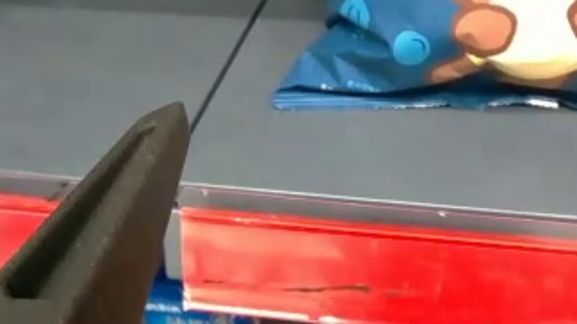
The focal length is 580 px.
From where the picture was taken, the red shelf-edge strip at pixel (428, 275) is about 20.3cm away.
The camera is separated from the surface at (574, 47) by 20.1cm.
The distance of the surface at (353, 315) from the red shelf-edge strip at pixel (428, 275) is about 3.3cm.
The surface at (572, 84) lies at a distance from the surface at (510, 75) of about 2.6cm.
The distance between the lens and the surface at (483, 36) is 20.6cm.
The distance between the lens and the surface at (358, 86) is 24.5cm.
The surface at (483, 36) and the surface at (9, 187) are 19.1cm apart.
